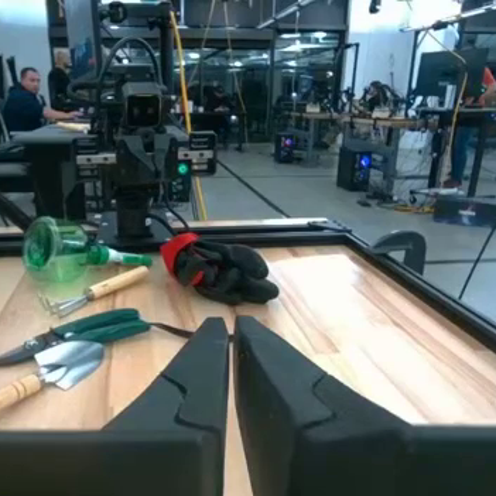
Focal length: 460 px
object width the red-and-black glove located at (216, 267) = 7.1 centimetres
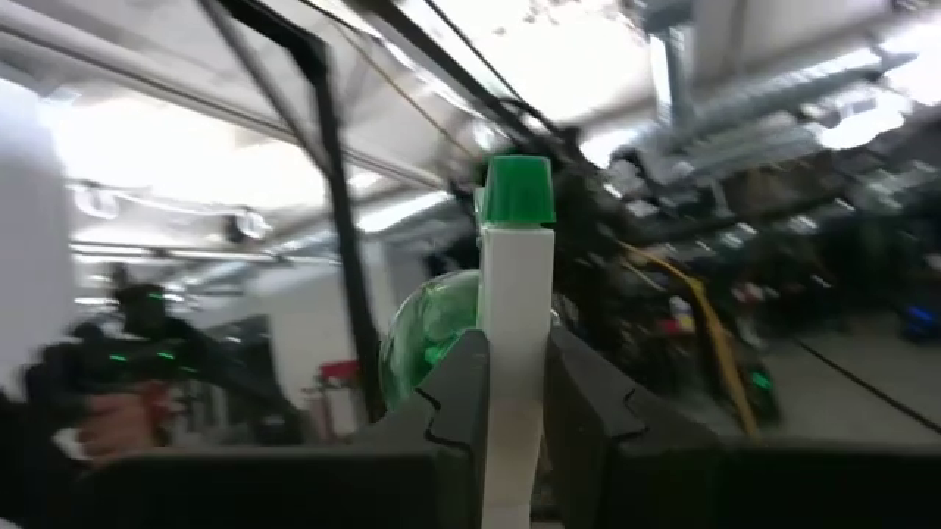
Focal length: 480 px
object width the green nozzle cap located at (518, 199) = 1.4 centimetres
